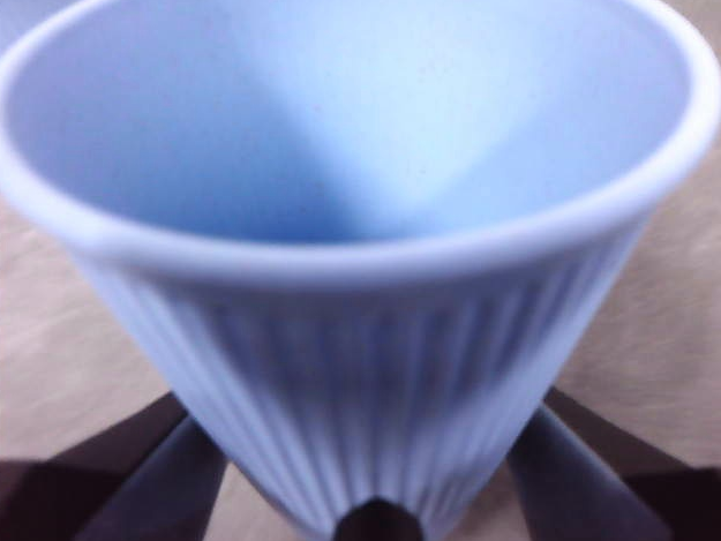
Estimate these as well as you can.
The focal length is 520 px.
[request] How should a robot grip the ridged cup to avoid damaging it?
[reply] Gently, without squeezing its sides hard
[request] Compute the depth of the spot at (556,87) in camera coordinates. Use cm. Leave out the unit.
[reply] 8.6
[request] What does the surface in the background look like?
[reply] It is a plain, blurry, beige-brown surface.
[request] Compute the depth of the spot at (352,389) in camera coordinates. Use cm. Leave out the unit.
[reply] 6.7
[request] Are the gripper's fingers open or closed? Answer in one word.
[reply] Open
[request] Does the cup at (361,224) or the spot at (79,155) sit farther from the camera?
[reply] cup at (361,224)
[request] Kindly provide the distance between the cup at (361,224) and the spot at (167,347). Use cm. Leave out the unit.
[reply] 6.1
